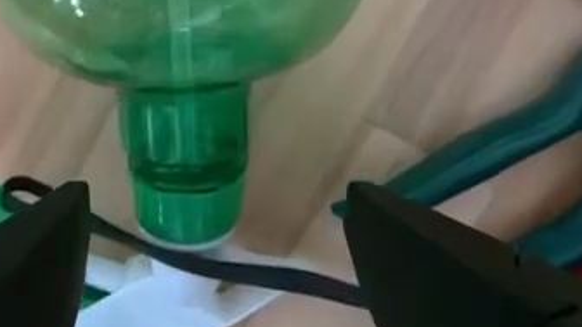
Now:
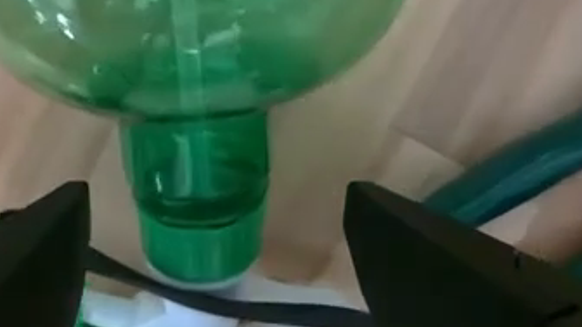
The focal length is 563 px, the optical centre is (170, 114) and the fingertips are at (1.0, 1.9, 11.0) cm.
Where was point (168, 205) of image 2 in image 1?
[160, 171]
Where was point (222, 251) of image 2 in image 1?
[206, 215]
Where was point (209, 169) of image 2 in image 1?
[196, 138]
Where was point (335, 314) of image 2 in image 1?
[308, 278]
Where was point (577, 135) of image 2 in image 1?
[524, 127]
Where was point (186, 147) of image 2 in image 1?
[176, 118]
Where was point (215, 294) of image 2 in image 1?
[199, 255]
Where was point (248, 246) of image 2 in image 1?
[230, 211]
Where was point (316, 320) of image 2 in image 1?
[291, 284]
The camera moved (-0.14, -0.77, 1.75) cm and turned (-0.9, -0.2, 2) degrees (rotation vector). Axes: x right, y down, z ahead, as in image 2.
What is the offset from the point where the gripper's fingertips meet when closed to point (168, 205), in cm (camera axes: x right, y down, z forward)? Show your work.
In image 1: (160, 171)
Lens distortion: small
With the camera's turn undone = (160, 171) rotated by (0.9, 0.2, -2) degrees = (164, 162)
Shift in y = 162 − 205 = -43 px
Pixels from centre = 162 − 114 = 48 px
Depth = (focal length × move down − pixels from centre × move ahead) ÷ shift = (563 × (-0.77) − 48 × 1.75) ÷ (-43) = (-433.51 − 84) ÷ (-43) = -517.51 ÷ (-43) = 12.0 cm
Right of the camera = (x − centre x) × depth ÷ focal length = (168 − 170) × 12.0 ÷ 563 = 0.0 cm
Down from the camera = (y − centre y) × depth ÷ focal length = (205 − 114) × 12.0 ÷ 563 = 1.9 cm
Offset = (right, down, depth) − fingertips = (0.0, 1.9, 12.0) − (1.0, 1.9, 11.0) = (-1.0, 0.0, 1.0) cm
If I closed now, would that point be between the fingertips? maybe
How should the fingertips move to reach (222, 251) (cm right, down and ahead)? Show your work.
In image 1: (206, 215)
Lens distortion: small
With the camera's turn undone = (206, 215) rotated by (0.9, 0.2, -2) degrees = (211, 205)
Shift in y = 205 − 251 = -46 px
Pixels from centre = 205 − 114 = 91 px
Depth = (focal length × move down − pixels from centre × move ahead) ÷ shift = (563 × (-0.77) − 91 × 1.75) ÷ (-46) = (-433.51 − 159.25) ÷ (-46) = -592.76 ÷ (-46) = 12.9 cm
Right of the camera = (x − centre x) × depth ÷ focal length = (222 − 170) × 12.9 ÷ 563 = 1.2 cm
Down from the camera = (y − centre y) × depth ÷ focal length = (251 − 114) × 12.9 ÷ 563 = 3.1 cm
Offset = (right, down, depth) − fingertips = (1.2, 3.1, 12.9) − (1.0, 1.9, 11.0) = (0.2, 1.2, 1.9) cm
If I closed now, would that point be between the fingertips? no
